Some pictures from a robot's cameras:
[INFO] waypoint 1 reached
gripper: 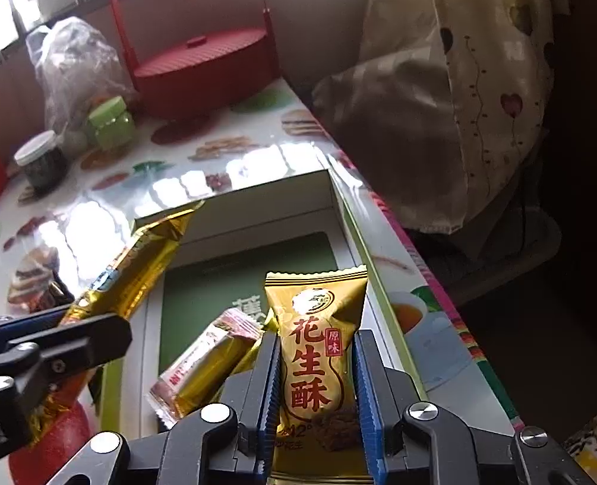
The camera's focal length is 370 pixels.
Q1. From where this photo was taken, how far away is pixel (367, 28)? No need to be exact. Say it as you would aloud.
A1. sixty-two centimetres

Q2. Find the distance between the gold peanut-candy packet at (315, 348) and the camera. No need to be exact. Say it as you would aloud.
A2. eleven centimetres

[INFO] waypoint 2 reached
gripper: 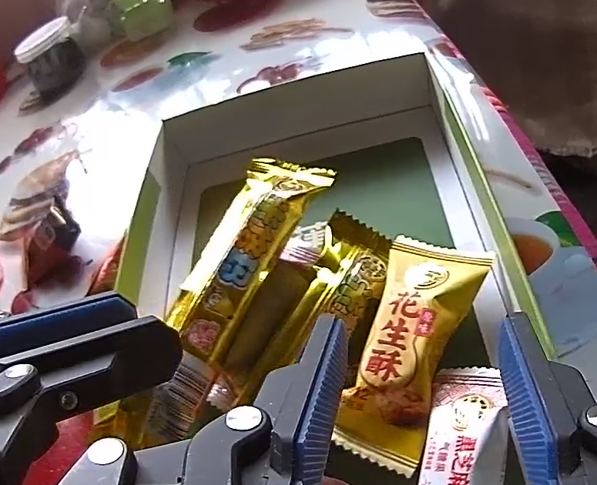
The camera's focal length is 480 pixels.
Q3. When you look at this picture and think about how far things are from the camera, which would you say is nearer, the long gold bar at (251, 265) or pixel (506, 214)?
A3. the long gold bar at (251, 265)

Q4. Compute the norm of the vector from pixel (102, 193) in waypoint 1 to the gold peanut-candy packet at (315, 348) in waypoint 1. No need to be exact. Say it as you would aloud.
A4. thirty-four centimetres

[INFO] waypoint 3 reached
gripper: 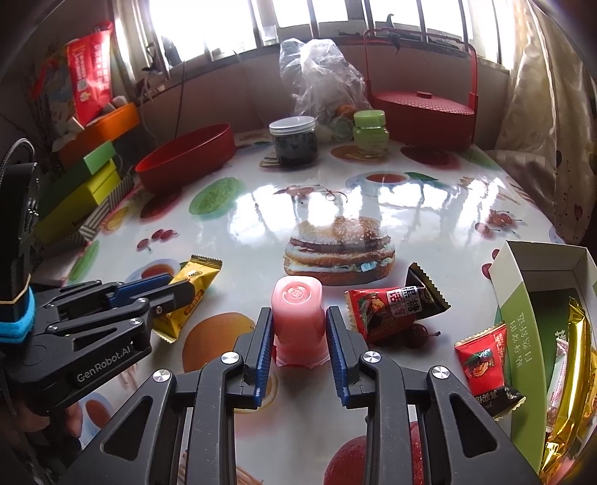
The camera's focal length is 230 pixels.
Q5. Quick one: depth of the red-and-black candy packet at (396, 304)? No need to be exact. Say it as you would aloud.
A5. thirteen centimetres

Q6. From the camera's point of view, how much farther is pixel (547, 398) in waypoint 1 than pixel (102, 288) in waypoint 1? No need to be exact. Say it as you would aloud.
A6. forty-nine centimetres

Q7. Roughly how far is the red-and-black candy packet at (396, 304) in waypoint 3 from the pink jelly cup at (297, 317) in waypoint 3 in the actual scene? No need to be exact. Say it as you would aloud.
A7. six centimetres

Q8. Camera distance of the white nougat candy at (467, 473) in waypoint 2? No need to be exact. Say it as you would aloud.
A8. eleven centimetres

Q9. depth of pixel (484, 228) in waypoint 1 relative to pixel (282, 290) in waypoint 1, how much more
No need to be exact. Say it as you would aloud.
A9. forty-four centimetres

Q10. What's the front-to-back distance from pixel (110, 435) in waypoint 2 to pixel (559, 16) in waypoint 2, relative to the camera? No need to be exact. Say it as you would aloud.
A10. thirty-one centimetres

